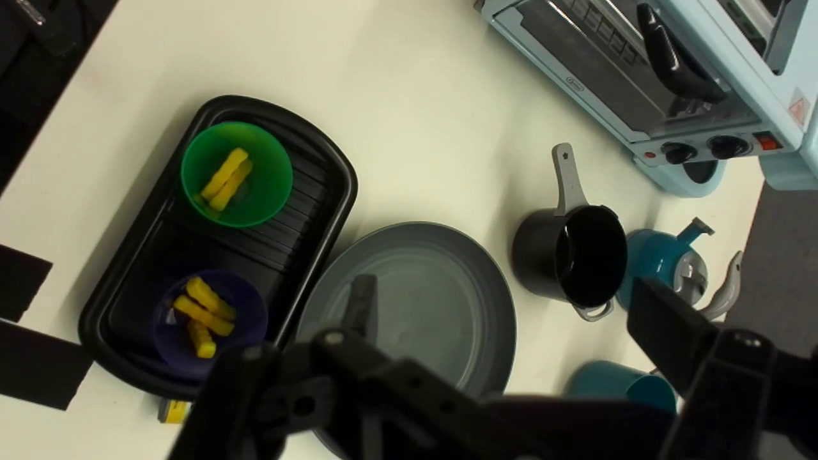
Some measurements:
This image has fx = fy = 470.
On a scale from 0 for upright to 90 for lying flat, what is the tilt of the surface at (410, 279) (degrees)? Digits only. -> 89
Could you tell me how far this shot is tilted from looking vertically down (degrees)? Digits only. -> 27
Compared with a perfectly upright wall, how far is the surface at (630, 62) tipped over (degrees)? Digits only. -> 40
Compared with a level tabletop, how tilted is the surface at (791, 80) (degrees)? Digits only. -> 2
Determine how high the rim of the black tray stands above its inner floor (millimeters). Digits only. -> 28
